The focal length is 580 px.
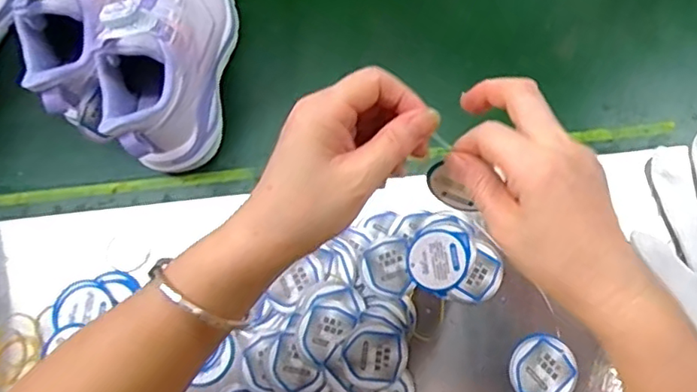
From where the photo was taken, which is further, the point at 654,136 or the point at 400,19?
the point at 400,19

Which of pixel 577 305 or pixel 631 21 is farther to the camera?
pixel 631 21

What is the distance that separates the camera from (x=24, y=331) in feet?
1.710

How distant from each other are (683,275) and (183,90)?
421mm

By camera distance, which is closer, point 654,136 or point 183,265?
point 183,265

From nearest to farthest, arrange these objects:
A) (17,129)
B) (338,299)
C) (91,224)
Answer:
(338,299) < (91,224) < (17,129)

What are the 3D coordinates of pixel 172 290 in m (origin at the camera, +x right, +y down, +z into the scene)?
(-0.089, 0.049, 0.333)

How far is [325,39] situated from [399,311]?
26.4 centimetres

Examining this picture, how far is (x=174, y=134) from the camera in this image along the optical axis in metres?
0.512

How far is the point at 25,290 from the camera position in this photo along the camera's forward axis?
0.534 meters

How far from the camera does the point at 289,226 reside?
30.8cm

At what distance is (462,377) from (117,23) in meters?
0.558

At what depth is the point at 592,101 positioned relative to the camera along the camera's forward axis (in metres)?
0.491

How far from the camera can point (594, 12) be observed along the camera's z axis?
0.507 meters

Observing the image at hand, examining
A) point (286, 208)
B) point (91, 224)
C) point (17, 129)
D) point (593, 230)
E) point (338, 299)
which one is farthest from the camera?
point (17, 129)

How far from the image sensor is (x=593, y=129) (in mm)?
474

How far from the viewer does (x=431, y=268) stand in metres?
0.453

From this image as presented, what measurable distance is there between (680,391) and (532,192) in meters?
0.119

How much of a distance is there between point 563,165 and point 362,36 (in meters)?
0.316

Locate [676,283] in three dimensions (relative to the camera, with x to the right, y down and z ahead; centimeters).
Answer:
(24.3, 6.6, 39.3)

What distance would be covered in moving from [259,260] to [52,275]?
28.8 cm

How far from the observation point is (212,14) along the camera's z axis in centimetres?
54.6

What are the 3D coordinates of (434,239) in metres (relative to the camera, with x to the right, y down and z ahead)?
(0.070, 0.035, 0.458)
